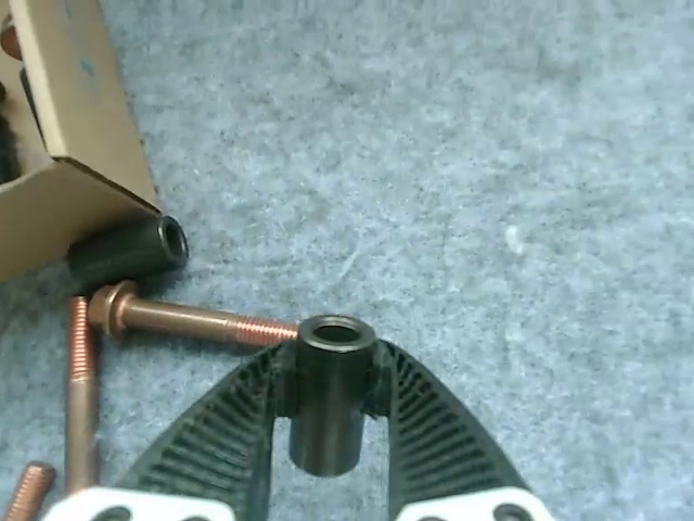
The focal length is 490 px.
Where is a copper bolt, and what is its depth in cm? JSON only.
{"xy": [196, 317], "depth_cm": 15.9}
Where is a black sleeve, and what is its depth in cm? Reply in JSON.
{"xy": [328, 407], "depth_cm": 10.6}
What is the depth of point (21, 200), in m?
0.137
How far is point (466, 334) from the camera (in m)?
0.154
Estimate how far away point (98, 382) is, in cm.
16.8
